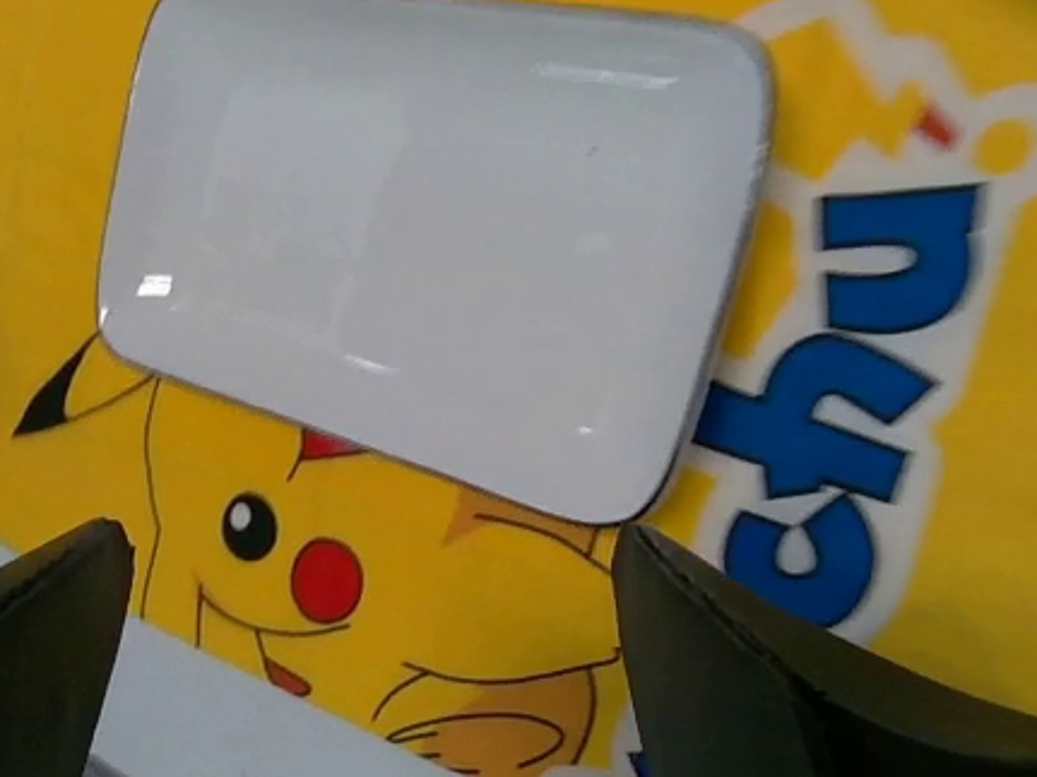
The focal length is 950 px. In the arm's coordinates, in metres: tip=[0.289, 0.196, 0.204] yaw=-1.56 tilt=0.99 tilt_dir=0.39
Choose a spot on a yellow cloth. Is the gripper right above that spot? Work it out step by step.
Yellow cloth: pixel (973, 66)
Going straight down, the gripper lands at: (650, 497)
Gap right in the image ≈ 0.086 m
Gap up in the image ≈ 0.124 m
Image right, in the arm's axes = (cos(yaw), sin(yaw)) = (cos(-1.56), sin(-1.56)) = (0.011, -1.000)
Image up, in the arm's axes = (-sin(yaw), cos(yaw)) = (1.000, 0.011)
Move = gap right × image right + gap up × image up = 0.086 × (0.011, -1.000) + 0.124 × (1.000, 0.011) = (0.125, -0.085) m
Target = tip + move = (0.289, 0.196) + (0.125, -0.085) = (0.414, 0.111) m
Distance to move = √(0.125² + (-0.085)²) = 0.151 m
Lined up (within 0.02 m)? 0.151 ≥ 0.02, so no
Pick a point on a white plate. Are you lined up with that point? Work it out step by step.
White plate: pixel (427, 227)
Going straight down, the gripper lands at: (650, 497)
Gap right in the image ≈ -0.079 m
Gap up in the image ≈ 0.091 m
Image right, in the arm's axes = (cos(yaw), sin(yaw)) = (cos(-1.56), sin(-1.56)) = (0.011, -1.000)
Image up, in the arm's axes = (-sin(yaw), cos(yaw)) = (1.000, 0.011)
Move = gap right × image right + gap up × image up = -0.079 × (0.011, -1.000) + 0.091 × (1.000, 0.011) = (0.090, 0.080) m
Target = tip + move = (0.289, 0.196) + (0.090, 0.080) = (0.379, 0.276) m
Distance to move = √(0.090² + 0.080²) = 0.120 m
Lined up (within 0.02 m)? 0.120 ≥ 0.02, so no
